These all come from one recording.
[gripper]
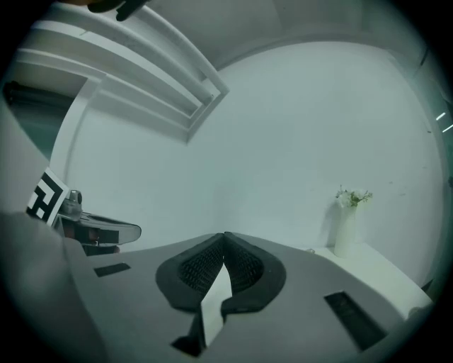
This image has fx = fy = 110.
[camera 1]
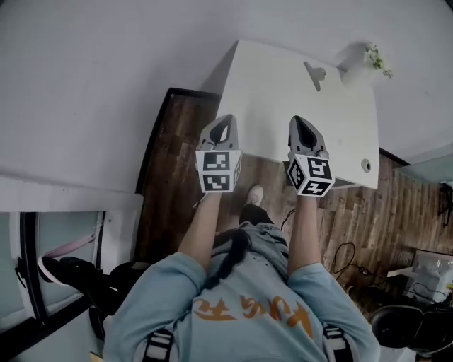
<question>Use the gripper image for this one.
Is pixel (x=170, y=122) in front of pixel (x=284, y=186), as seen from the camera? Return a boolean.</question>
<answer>false</answer>
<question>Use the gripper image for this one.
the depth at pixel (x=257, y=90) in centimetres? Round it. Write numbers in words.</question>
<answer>seventy-one centimetres</answer>
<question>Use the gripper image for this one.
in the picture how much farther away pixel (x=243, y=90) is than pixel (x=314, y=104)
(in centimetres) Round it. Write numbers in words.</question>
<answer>twenty-eight centimetres</answer>
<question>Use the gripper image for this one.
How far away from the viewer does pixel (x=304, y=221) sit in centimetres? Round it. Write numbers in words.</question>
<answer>forty-nine centimetres</answer>
